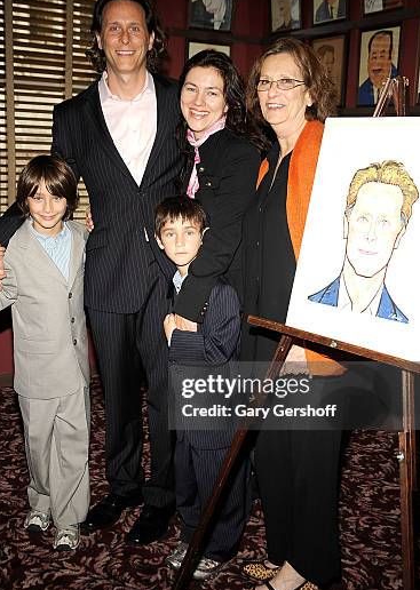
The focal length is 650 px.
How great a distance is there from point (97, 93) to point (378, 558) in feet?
6.62

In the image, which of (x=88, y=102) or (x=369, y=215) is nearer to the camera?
(x=369, y=215)

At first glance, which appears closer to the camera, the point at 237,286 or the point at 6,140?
the point at 237,286

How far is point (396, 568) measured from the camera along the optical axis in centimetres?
238

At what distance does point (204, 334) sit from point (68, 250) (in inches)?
24.5

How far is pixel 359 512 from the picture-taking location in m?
2.77

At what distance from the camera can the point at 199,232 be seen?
6.87 feet

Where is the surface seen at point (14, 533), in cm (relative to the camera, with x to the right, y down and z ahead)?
(-75, 91, 251)

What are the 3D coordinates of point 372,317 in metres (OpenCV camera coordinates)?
(0.39, 0.05, 1.58)

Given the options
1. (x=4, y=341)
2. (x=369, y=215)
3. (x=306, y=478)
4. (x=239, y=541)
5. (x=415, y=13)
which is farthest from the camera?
(x=4, y=341)

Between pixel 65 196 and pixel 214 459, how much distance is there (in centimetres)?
103

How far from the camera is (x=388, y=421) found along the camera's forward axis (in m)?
3.64

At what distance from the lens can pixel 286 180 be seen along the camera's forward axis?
6.24 feet

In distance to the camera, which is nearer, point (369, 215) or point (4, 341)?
point (369, 215)

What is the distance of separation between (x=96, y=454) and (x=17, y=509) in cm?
61

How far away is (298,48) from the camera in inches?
74.5

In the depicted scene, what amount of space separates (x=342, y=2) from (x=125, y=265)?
2.25 m

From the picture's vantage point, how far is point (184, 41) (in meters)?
4.03

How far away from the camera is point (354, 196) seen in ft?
5.45

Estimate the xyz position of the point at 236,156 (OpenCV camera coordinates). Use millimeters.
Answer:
(87, -459, 2132)

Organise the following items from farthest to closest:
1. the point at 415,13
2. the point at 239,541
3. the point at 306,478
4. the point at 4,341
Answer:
the point at 4,341 → the point at 415,13 → the point at 239,541 → the point at 306,478

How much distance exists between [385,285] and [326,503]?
78 centimetres

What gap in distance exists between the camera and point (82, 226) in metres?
2.45
